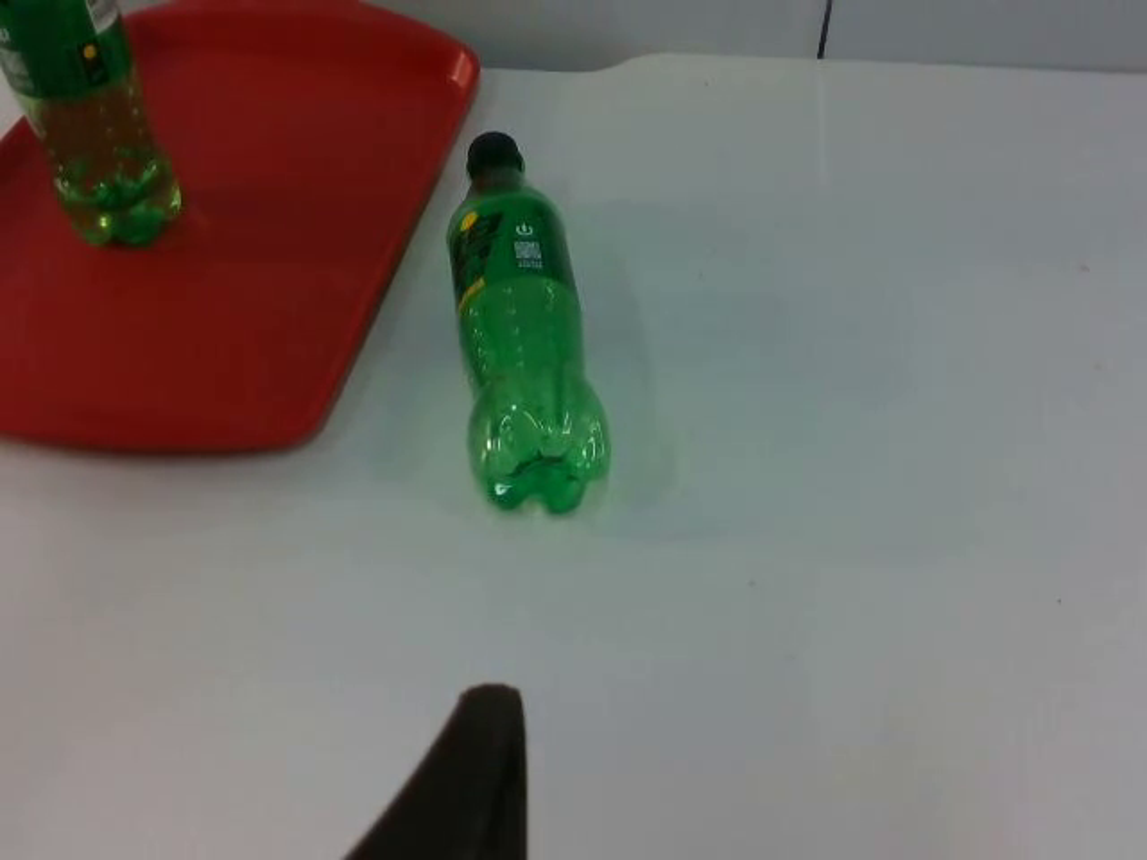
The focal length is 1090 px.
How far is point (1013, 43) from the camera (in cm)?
70.7
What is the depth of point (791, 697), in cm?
42.8
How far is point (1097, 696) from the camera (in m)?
0.427
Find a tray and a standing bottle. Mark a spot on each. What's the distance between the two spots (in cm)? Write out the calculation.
Tray: pixel (271, 269), depth ~ 59.2 cm
Standing bottle: pixel (90, 126), depth ~ 54.7 cm
Difference across the image ~ 9.9 cm
Depth difference = 59.2 - 54.7 = 4.5 cm
Total distance = sqrt(difference across the image**2 + depth difference**2) = sqrt(9.9**2 + 4.5**2) = 10.9 cm
